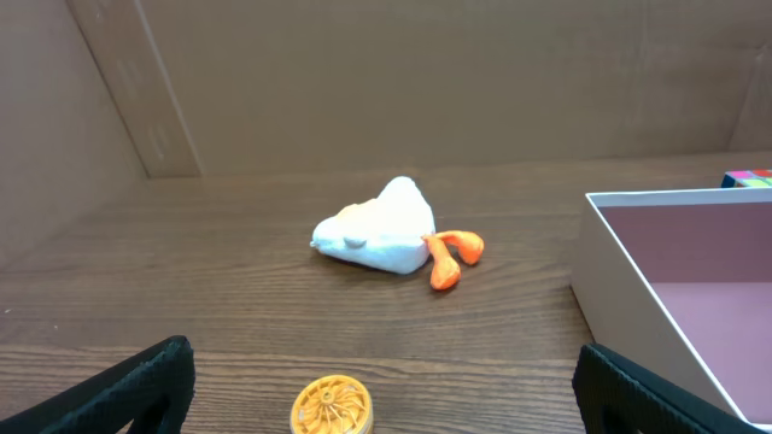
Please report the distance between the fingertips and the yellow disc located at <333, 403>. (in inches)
6.9

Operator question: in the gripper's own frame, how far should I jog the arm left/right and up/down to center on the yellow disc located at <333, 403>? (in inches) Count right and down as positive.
(-1.3, 5.5)

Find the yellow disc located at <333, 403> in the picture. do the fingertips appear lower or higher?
higher

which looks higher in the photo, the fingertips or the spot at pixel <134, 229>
the spot at pixel <134, 229>

